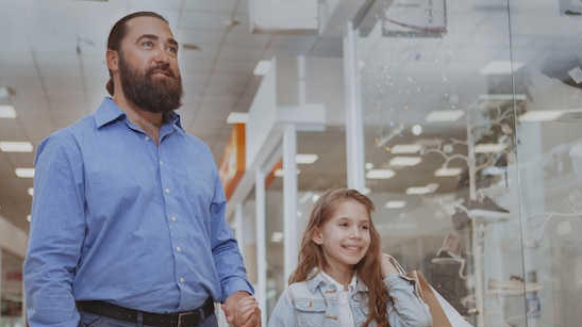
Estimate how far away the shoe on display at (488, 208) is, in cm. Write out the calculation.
Opposite edges: (468, 207), (509, 211)
Actual size ≈ 23.0 cm
Size in the image = √((509 - 468)² + (211 - 207)²) = 41 px
Focal length ≈ 800 px
Distance = focal length · actual size / size in the image = 800 · 23.0 / 41 = 448.8 cm
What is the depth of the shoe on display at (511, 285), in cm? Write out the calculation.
Opposite edges: (488, 289), (541, 286)
Actual size ≈ 29.1 cm
Size in the image = √((541 - 488)² + (289 - 286)²) = 53 px
Distance = focal length · actual size / size in the image = 800 · 29.1 / 53 = 439.2 cm
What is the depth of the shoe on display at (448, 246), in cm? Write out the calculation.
Opposite edges: (431, 261), (465, 261)
Actual size ≈ 19.5 cm
Size in the image = 465 - 431 = 34 px
Distance = focal length · actual size / size in the image = 800 · 19.5 / 34 = 458.8 cm
